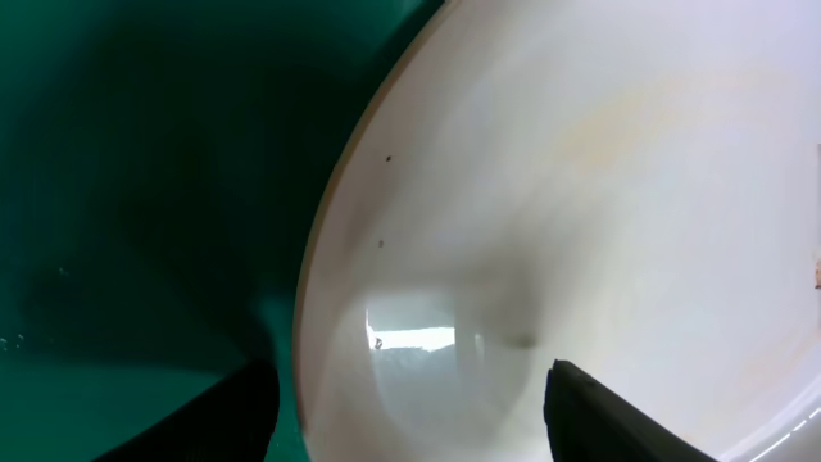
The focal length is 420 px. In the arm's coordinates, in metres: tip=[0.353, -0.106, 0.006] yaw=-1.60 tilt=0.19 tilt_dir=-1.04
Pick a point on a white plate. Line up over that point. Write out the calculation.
White plate: pixel (577, 226)
Going straight down, the gripper lands at: (405, 366)
Offset right in the image: about 0.043 m
Offset up in the image: about 0.031 m
Image right, in the arm's axes = (cos(yaw), sin(yaw)) = (cos(-1.60), sin(-1.60)) = (-0.029, -1.000)
Image up, in the arm's axes = (-sin(yaw), cos(yaw)) = (1.000, -0.029)
Move = offset right * image right + offset up * image up = 0.043 * (-0.029, -1.000) + 0.031 * (1.000, -0.029) = (0.030, -0.044) m
Goal = tip + move = (0.353, -0.106) + (0.030, -0.044) = (0.383, -0.150) m
Length of the move = sqrt(0.030^2 + (-0.044)^2) = 0.053 m
Already lined up (within 0.02 m)? 0.053 >= 0.02, so no
